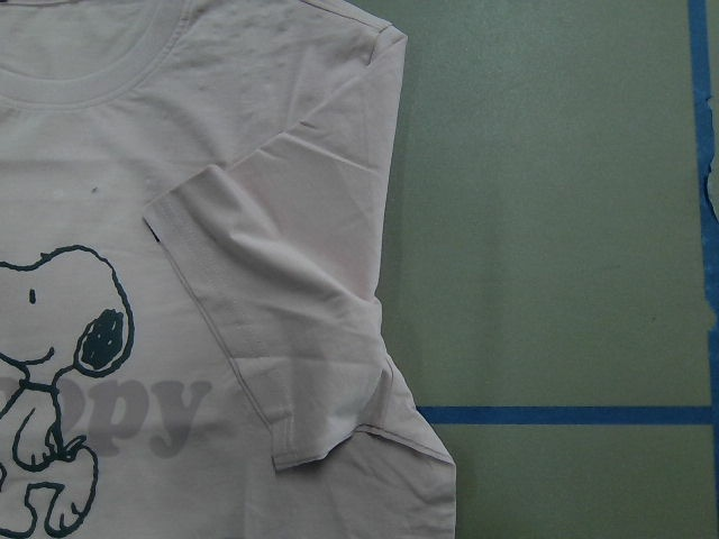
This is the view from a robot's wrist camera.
### Say the depth of the surface at (340, 179). Report lengths in centimetres. Number only.
30.6

### Please compute the straight-line distance between the surface at (504, 297) and the surface at (510, 186). Report lengths in centimetres. Number only.
6.3

### Give the 3D distance separating the surface at (7, 200) and the surface at (490, 284). Report lengths in centimetres. Number only.
29.8

### How far does the surface at (461, 446) lie from the point of view of this shot? Report lengths in centimetres. Number only.
28.9

### The surface at (510, 186): more than 20 cm from the lens or not?
Yes

